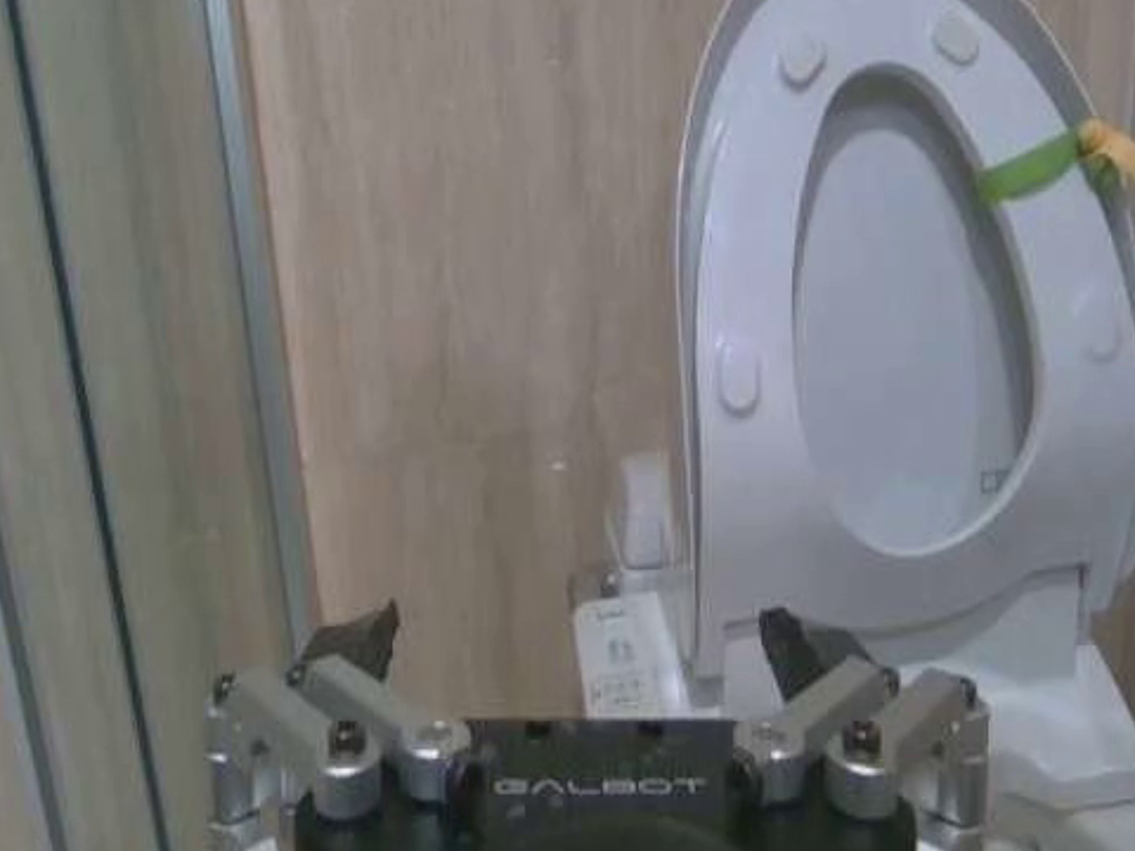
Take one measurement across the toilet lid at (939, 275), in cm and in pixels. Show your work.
Real size ≈ 37.1 cm
Edges: (680, 293), (1133, 262)
Size in pixels = √((1133 - 680)² + (293 - 262)²) = 454 px
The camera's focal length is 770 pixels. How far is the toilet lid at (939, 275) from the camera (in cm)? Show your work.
Distance from the camera = focal length · real size / size in pixels = 770 · 37.1 / 454 = 62.9 cm
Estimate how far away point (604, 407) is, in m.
0.979
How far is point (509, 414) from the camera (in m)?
0.970
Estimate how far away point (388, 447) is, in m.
0.967
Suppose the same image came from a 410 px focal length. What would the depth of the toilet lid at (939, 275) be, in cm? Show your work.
Distance from the camera = focal length · real size / size in pixels = 410 · 37.1 / 454 = 33.5 cm
